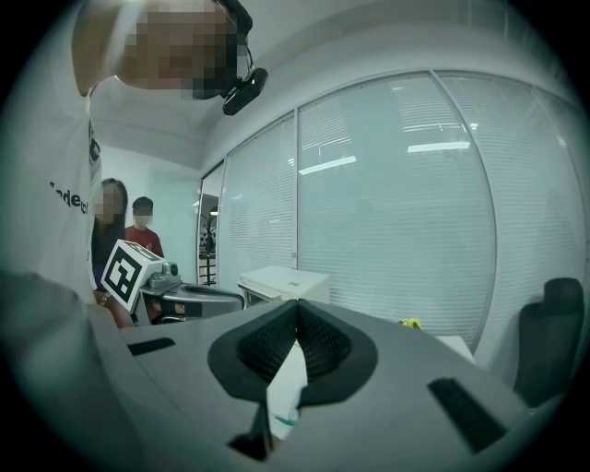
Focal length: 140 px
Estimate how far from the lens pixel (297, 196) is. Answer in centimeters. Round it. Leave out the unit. 89
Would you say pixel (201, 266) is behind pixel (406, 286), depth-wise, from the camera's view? yes
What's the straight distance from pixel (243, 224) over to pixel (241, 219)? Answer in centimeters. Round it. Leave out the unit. 5
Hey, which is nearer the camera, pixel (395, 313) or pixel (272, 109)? pixel (395, 313)
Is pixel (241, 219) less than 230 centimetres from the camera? yes
